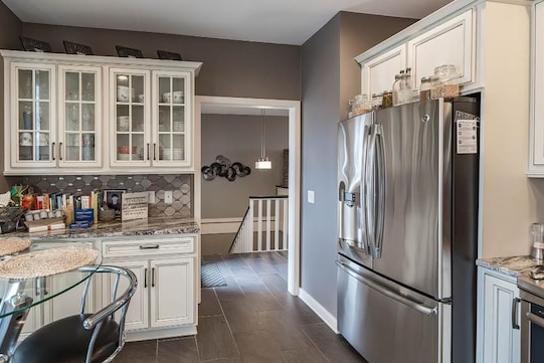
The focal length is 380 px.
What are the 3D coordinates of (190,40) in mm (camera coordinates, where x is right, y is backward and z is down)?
(-826, -3891, -1426)

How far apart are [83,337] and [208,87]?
2814mm

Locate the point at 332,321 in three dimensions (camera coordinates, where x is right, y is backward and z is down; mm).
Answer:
(538, -3373, 1248)

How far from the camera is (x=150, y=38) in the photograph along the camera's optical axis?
149 inches

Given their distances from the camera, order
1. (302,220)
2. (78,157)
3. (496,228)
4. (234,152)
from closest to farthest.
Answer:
1. (496,228)
2. (78,157)
3. (302,220)
4. (234,152)

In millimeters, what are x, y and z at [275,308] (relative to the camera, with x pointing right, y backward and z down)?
(31, -3839, 1288)

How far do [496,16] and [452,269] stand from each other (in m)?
1.37

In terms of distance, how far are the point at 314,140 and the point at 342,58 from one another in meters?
0.85

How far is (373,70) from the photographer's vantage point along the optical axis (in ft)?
10.2

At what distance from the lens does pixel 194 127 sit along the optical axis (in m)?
3.68

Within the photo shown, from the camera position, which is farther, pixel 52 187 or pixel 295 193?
pixel 295 193

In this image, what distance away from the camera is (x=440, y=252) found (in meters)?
2.05

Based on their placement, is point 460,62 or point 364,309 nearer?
point 460,62

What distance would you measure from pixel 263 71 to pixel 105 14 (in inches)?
62.6

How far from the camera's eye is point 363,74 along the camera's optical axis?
3.24m

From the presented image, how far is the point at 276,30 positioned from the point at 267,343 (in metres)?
2.87

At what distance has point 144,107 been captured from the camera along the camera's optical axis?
3.40m

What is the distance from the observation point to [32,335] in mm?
1677

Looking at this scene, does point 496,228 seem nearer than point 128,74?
Yes

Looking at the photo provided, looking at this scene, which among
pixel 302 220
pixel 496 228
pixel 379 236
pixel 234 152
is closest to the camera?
pixel 496 228

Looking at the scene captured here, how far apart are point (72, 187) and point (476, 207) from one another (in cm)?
333

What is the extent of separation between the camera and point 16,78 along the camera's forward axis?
314 centimetres

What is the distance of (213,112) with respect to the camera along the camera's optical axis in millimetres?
8398
